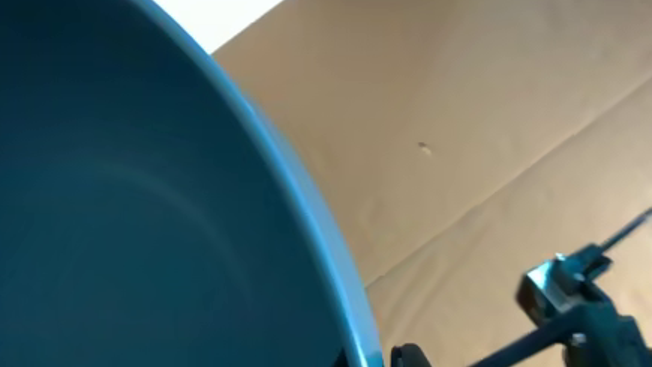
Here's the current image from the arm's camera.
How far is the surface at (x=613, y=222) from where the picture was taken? Around 67.2cm.
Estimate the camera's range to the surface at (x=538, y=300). Roughly 31.9cm from the viewpoint.
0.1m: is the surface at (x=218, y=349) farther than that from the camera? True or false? True
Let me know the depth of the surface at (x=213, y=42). The camera is 71.6cm from the surface at (x=213, y=42).
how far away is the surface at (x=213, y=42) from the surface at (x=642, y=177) That's roughly 65.3cm.
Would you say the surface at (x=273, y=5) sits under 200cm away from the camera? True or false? True
